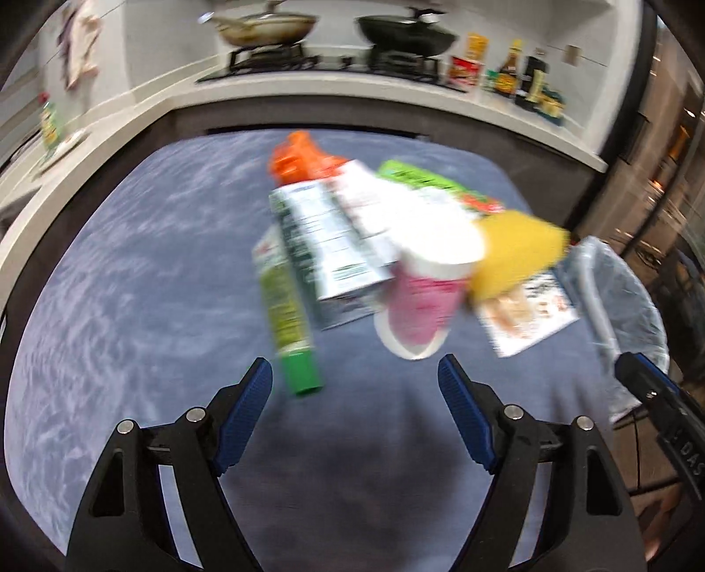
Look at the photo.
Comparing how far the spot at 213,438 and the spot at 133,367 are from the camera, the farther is the spot at 133,367.
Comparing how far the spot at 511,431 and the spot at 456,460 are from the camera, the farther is the spot at 456,460.
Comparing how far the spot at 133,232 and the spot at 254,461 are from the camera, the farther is the spot at 133,232.
